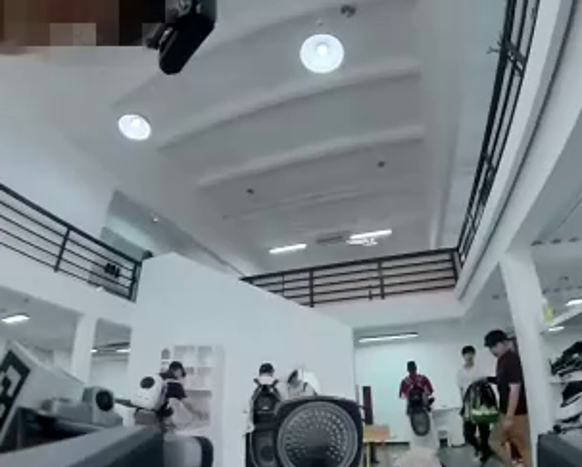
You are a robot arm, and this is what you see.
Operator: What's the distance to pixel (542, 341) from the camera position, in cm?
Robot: approximately 175.8 centimetres
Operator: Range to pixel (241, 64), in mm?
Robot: approximately 5013 millimetres
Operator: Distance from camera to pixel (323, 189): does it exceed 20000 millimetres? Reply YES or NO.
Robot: NO
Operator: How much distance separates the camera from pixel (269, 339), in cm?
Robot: approximately 382.8 centimetres
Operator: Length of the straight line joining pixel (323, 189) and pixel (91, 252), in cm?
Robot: approximately 529.9 centimetres
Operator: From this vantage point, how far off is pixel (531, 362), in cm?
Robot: approximately 176.2 centimetres
